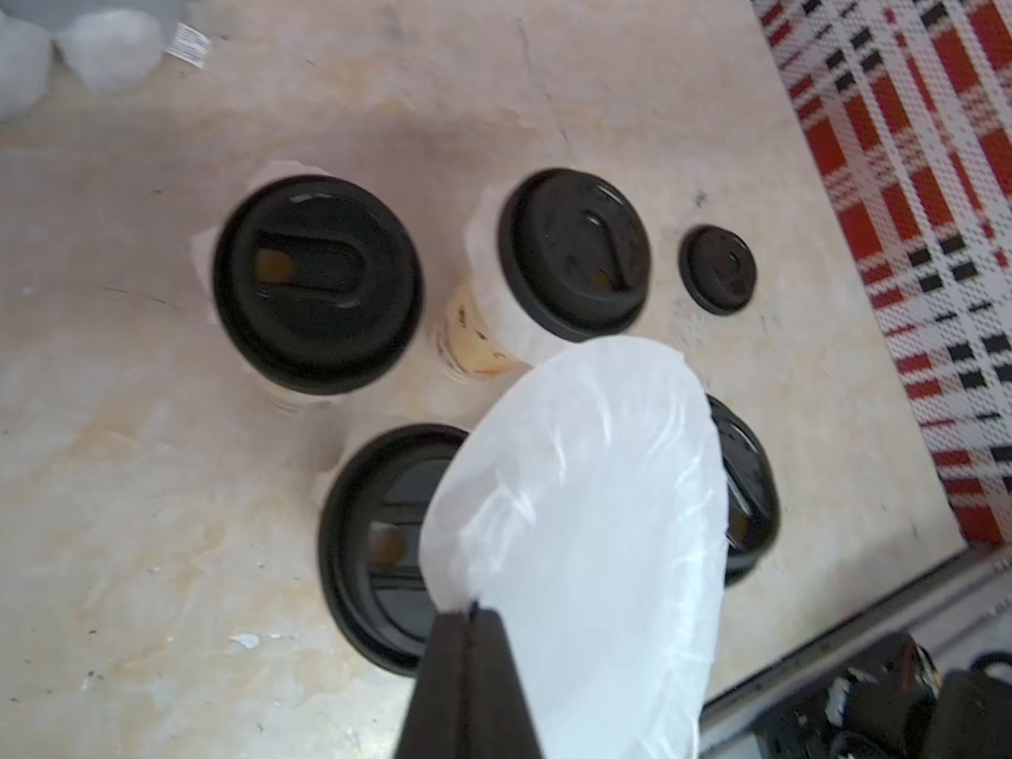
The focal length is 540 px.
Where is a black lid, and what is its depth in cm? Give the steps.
Pixel: (314, 273)
Opposite edges: (248, 197), (386, 369)
Size in pixels = √((386 - 248)² + (369 - 197)²) = 221 px
Real size ≈ 8.7 cm
Distance from the camera = focal length · real size / size in pixels = 540 · 8.7 / 221 = 21.3 cm
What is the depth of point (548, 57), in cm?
55.2
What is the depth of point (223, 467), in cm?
35.4
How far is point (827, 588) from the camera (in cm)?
49.9
